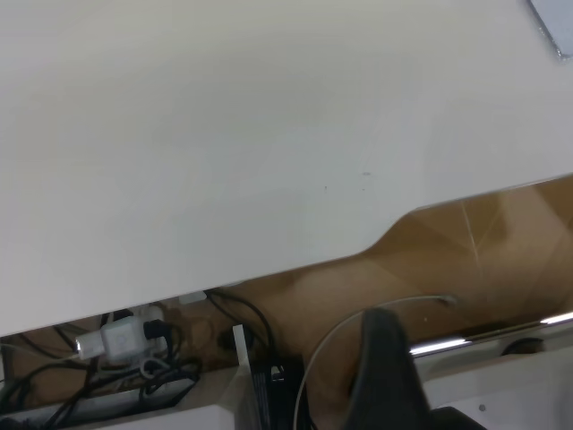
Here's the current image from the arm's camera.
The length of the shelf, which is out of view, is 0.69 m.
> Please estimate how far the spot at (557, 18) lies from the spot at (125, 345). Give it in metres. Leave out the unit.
1.22
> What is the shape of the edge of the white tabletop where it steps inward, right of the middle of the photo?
A smooth S-shaped curve
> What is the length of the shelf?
The shelf is 0.69 m long.
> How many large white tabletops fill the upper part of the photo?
There is one large white tabletop.
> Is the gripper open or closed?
It's not possible to tell, because only a blurry dark shape shows at the bottom edge and no pair of jaws can be made out.
